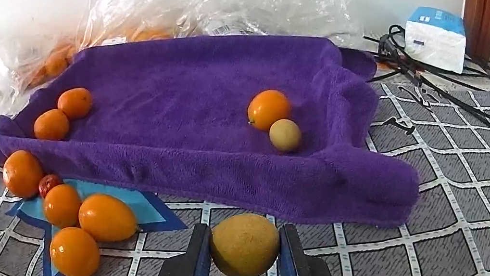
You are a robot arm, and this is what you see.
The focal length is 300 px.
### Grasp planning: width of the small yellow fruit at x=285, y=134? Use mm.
26

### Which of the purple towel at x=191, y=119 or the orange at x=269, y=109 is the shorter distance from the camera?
orange

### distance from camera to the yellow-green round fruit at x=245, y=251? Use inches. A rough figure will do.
4

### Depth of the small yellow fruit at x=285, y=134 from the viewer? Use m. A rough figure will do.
0.22

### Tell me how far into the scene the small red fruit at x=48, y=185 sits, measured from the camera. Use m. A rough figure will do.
0.20

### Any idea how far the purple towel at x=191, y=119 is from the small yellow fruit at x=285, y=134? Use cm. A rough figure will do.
10

